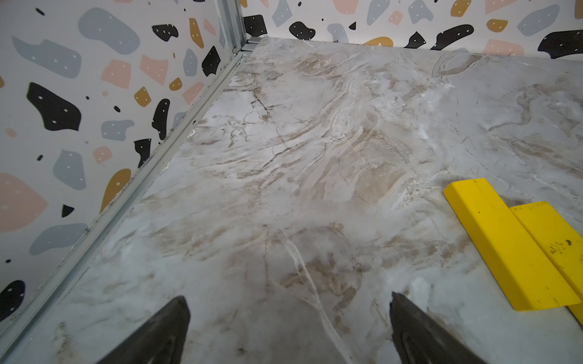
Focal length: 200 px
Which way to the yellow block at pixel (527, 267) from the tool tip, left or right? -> Right.
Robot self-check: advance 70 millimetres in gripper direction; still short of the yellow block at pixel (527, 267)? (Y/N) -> N.
